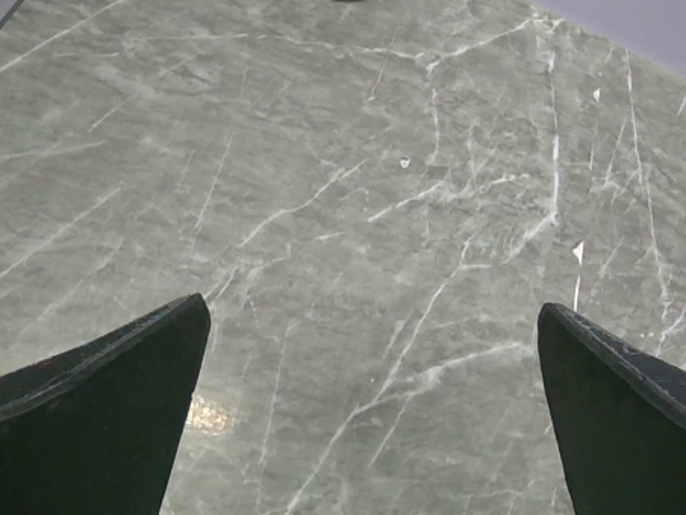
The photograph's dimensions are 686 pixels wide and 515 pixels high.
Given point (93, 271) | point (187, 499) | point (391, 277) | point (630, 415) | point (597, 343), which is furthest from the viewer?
point (391, 277)

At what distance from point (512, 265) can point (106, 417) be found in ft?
1.412

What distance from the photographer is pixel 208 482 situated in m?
0.378

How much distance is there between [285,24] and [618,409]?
0.504 meters

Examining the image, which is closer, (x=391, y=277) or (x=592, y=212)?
(x=391, y=277)

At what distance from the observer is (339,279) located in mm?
450

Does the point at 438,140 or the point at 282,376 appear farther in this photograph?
the point at 438,140

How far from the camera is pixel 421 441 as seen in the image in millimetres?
419

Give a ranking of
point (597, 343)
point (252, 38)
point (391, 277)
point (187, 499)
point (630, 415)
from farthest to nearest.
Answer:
point (252, 38) → point (391, 277) → point (187, 499) → point (597, 343) → point (630, 415)

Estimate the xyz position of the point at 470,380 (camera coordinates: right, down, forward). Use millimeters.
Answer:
(97, 93, 445)

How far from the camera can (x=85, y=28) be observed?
0.477m

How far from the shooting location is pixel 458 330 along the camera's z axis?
45.8 cm

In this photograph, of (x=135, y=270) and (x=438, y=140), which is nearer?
(x=135, y=270)

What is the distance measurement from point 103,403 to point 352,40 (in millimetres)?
495

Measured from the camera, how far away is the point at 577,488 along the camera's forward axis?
0.378 ft

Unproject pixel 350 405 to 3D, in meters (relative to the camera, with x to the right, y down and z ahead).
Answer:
(0.006, 0.103, 0.416)

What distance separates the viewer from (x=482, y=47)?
583 mm

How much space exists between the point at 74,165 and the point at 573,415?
1.331 ft

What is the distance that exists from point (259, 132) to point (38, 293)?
19.7 cm

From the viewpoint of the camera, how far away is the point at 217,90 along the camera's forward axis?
0.486m

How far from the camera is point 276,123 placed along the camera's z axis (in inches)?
19.22

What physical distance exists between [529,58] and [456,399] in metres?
0.366

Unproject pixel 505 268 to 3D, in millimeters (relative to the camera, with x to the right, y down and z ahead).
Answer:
(137, 9, 491)
